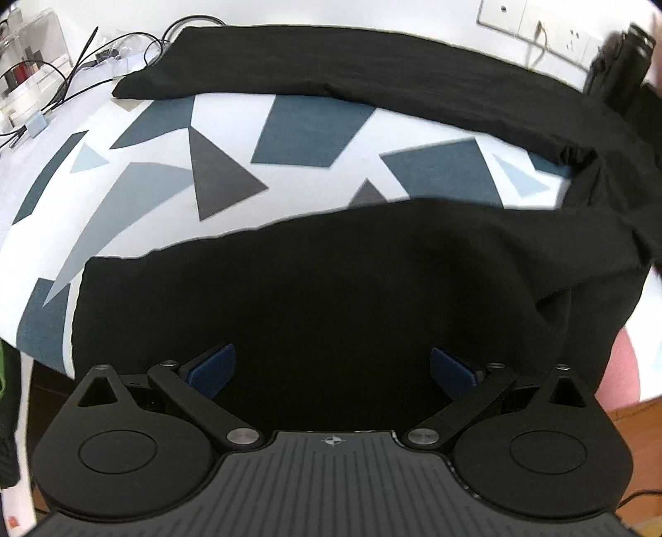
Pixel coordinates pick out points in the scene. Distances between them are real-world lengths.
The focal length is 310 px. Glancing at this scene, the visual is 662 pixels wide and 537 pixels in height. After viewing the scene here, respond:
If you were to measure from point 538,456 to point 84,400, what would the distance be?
4.59 inches

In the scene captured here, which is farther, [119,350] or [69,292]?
[69,292]

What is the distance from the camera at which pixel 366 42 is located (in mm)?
365

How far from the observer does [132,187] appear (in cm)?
22.6

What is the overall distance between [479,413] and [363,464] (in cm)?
3.6

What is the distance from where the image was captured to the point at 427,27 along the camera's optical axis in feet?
1.290

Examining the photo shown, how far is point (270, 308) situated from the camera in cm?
15.5

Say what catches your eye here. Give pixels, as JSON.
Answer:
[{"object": "clear box", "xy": [29, 54]}]

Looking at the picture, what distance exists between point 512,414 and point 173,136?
1.098ft

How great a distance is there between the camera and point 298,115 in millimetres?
265

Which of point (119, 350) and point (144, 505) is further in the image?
point (119, 350)

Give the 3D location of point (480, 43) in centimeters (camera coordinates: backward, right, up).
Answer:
(-39.7, 26.8, 42.0)

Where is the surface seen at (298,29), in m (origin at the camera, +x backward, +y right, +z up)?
(-0.371, -0.055, 0.385)

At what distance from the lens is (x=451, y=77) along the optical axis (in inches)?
12.87

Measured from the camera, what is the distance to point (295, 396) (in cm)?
13.7

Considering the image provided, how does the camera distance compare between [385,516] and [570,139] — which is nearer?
[385,516]

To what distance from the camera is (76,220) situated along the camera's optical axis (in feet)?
0.684

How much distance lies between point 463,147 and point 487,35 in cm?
37.6
